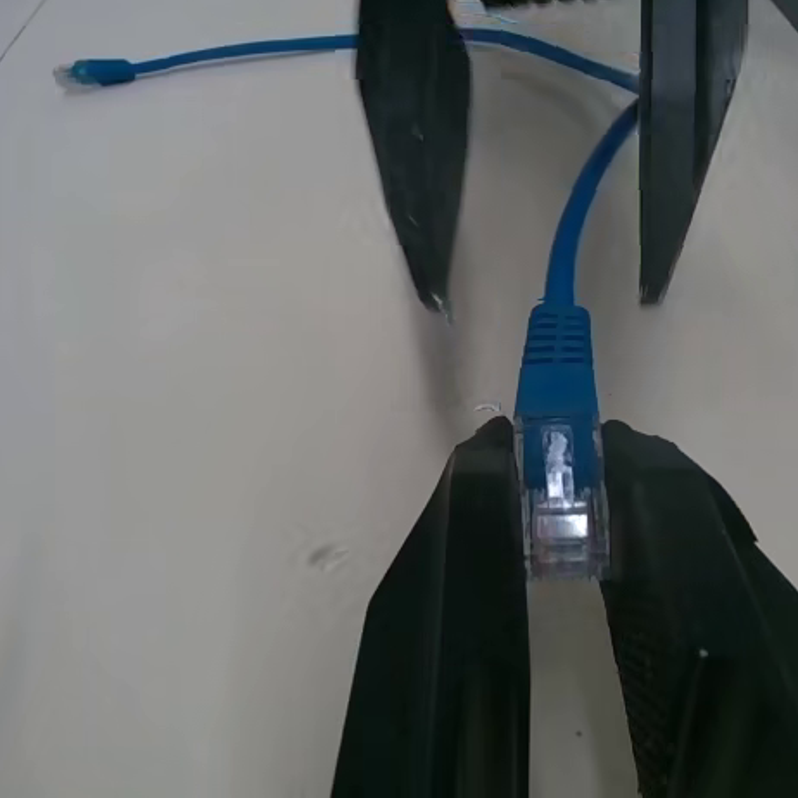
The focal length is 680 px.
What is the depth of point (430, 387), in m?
0.17
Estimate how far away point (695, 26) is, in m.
0.10
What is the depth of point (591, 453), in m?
0.09
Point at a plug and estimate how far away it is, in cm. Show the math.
Position in the image: (560, 460)
Edge pixels: (516, 445), (600, 438)
Apparent span = sqrt((600 - 516)^2 + (445 - 438)^2) = 84 px
Real span ≈ 1.1 cm
Depth = focal length * real span / apparent span = 680 * 1.1 / 84 = 8.9 cm
